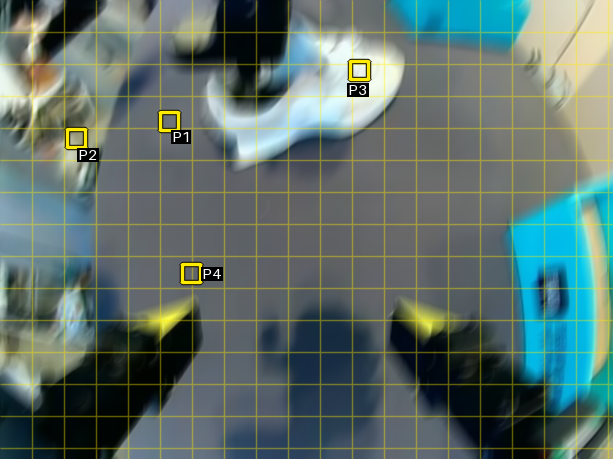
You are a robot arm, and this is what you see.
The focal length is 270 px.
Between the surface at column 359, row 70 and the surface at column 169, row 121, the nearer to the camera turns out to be the surface at column 359, row 70.
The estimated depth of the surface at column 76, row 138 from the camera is one hundred thirty-seven centimetres.
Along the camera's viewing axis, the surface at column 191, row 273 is thirty-two centimetres out.
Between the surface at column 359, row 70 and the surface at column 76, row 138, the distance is two hundred fifteen centimetres.
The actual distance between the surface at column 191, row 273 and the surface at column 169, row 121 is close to twenty-six centimetres.
